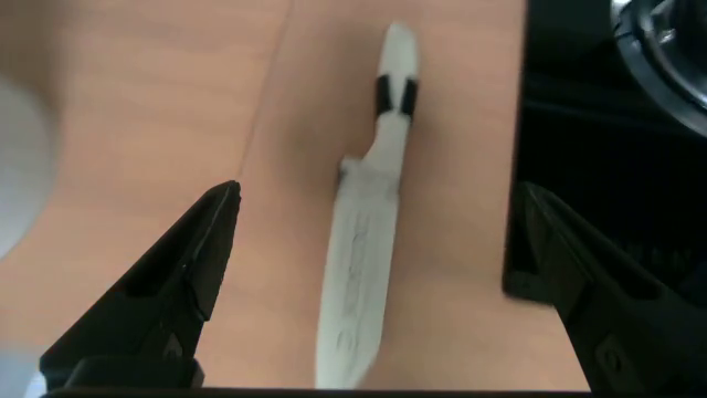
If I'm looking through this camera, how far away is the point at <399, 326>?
about 234 millimeters

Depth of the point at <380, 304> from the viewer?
about 227 millimeters

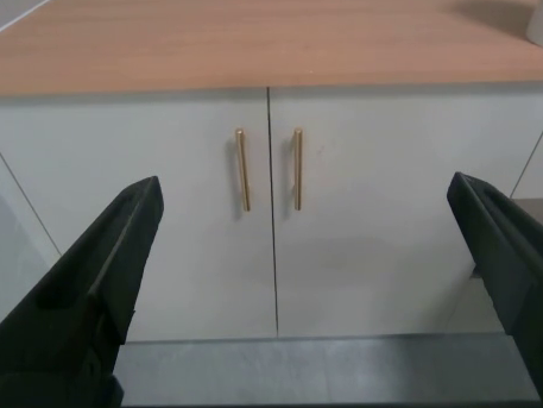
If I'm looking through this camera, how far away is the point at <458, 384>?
about 1008 millimeters

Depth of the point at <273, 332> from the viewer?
about 974 millimeters

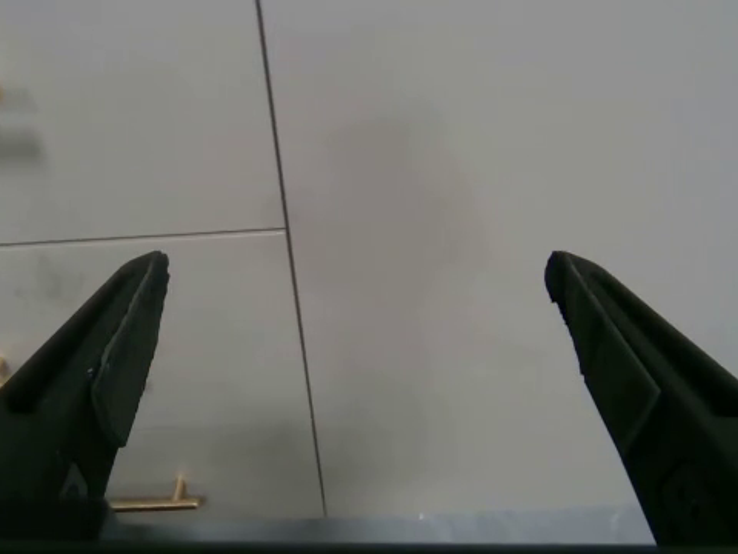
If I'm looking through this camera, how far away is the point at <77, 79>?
about 251 millimeters

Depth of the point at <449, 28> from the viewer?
about 260 millimeters

